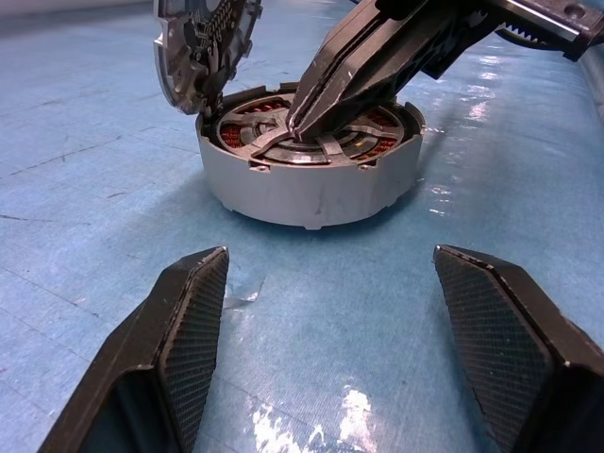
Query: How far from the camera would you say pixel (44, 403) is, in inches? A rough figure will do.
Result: 3 in or so.
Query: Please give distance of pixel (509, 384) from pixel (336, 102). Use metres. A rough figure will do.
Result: It comes to 0.10 m.
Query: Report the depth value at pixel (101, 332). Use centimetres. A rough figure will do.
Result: Depth: 10 cm.
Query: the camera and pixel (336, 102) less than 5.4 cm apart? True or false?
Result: false
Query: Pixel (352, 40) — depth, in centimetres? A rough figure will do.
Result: Roughly 14 cm from the viewpoint.
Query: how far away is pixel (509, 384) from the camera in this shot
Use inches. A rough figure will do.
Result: About 3 in.
